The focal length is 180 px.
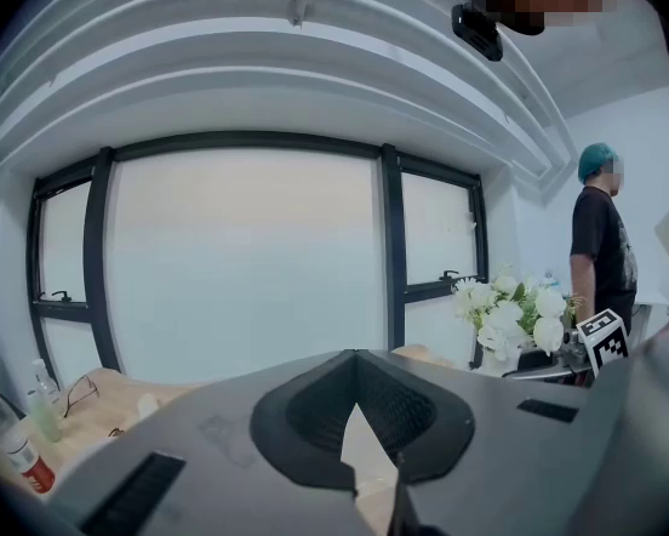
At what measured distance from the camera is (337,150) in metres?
0.901

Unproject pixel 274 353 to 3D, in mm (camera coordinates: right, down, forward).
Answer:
(-305, 429, 867)

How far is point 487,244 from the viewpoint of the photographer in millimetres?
1161

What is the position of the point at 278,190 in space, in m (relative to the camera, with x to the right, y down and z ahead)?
(-0.282, -0.377, 0.853)

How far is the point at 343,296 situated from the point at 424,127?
3.196 ft

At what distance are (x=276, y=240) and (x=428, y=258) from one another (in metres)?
0.896

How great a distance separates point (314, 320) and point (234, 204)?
0.690m

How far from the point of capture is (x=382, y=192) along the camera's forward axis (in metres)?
0.974

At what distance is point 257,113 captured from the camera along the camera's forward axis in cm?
63.1

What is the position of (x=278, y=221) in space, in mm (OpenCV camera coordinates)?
(-273, -223, 858)

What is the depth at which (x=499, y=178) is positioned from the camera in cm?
97.3

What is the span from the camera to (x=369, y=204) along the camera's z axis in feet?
3.229

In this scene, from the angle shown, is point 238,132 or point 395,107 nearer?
point 395,107

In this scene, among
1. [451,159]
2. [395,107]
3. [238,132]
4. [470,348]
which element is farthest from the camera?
[470,348]

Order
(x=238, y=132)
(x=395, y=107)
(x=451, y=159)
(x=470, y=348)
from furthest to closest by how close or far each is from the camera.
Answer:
(x=470, y=348), (x=451, y=159), (x=238, y=132), (x=395, y=107)

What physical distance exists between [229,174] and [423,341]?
147.7cm

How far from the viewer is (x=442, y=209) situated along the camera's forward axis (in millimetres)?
1093

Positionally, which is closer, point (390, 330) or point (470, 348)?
point (390, 330)

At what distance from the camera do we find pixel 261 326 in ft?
2.782

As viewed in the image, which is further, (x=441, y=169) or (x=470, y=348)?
(x=470, y=348)

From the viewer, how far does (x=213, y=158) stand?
2.487 feet

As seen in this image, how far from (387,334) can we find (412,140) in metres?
1.120

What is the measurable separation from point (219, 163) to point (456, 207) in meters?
1.507
